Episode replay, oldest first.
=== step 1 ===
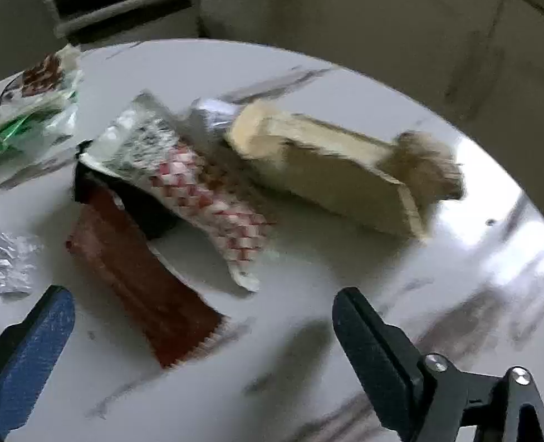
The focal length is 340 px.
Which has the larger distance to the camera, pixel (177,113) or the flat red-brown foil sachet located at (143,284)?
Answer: pixel (177,113)
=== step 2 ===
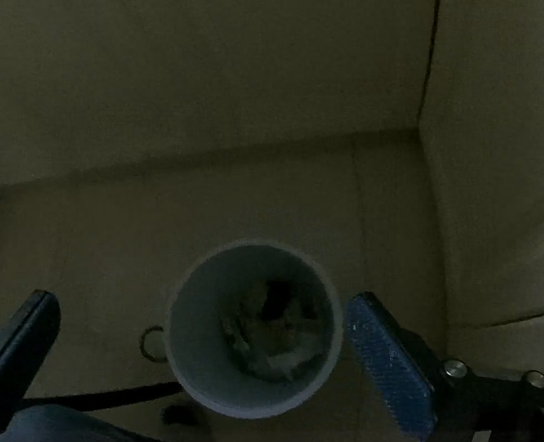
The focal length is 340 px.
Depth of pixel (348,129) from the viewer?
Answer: 26.9 inches
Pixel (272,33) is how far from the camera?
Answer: 17.3 inches
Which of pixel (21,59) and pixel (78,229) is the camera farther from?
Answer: pixel (78,229)
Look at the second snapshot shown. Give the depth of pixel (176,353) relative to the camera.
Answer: 17.3 inches
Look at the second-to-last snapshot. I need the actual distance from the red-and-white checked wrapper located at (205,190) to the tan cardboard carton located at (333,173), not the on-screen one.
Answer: 2.0 inches
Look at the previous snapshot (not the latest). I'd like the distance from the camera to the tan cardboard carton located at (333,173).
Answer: 5.2 inches
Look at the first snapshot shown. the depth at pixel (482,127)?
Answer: 18.1 inches
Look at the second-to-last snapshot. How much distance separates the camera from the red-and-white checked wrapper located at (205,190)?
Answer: 5.1 inches
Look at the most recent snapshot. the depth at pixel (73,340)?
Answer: 28.1 inches
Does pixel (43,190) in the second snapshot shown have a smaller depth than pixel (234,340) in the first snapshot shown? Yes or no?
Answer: no
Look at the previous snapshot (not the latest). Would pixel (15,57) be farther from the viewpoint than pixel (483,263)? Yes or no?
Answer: yes
